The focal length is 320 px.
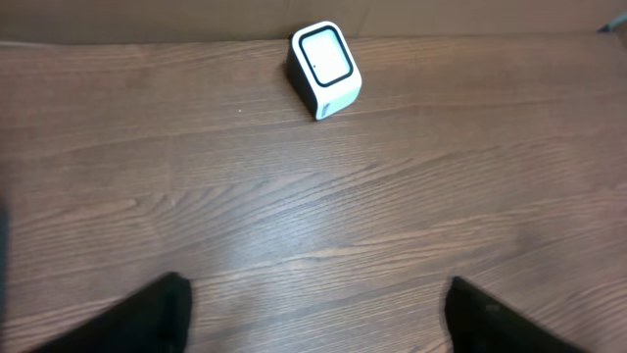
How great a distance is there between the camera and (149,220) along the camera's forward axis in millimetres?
433

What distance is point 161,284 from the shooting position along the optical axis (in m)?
0.082

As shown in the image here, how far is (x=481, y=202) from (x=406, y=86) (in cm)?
25.3

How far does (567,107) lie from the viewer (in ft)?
2.270

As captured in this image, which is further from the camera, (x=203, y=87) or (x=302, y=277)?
(x=203, y=87)

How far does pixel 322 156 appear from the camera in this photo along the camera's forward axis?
0.522 metres

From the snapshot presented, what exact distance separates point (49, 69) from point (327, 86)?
0.411 meters

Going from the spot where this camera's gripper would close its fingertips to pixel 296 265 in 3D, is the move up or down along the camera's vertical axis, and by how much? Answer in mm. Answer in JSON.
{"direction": "down", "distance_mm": 93}

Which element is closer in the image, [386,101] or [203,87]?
[203,87]

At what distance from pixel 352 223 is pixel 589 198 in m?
0.506

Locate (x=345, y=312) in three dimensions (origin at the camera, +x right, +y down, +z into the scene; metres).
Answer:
(0.044, 0.194, 0.456)

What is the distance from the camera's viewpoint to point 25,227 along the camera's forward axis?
39.7 cm

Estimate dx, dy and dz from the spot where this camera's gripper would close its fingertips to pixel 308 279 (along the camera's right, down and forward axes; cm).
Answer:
(-0.8, 11.4, 36.3)

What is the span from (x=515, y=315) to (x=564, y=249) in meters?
0.663

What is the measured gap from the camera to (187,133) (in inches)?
18.95

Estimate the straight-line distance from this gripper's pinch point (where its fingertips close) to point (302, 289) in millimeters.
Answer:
379

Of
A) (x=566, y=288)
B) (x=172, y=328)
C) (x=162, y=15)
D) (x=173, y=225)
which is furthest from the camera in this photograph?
(x=566, y=288)

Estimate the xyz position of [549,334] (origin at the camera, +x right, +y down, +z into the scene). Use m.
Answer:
(0.046, 0.031, 0.061)

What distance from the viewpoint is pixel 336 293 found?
0.461 metres

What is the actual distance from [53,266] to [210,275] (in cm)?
18.9

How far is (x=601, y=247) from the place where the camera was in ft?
1.958

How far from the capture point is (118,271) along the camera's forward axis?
406mm

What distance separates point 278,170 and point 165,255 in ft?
0.653

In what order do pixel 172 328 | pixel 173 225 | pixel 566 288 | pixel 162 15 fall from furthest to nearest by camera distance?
pixel 566 288 → pixel 162 15 → pixel 173 225 → pixel 172 328

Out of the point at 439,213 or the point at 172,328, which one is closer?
the point at 172,328

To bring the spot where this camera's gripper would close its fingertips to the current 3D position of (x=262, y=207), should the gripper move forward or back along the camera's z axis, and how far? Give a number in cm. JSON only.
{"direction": "forward", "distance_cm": 37.9}

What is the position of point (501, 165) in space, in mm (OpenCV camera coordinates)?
(354, -23, 600)
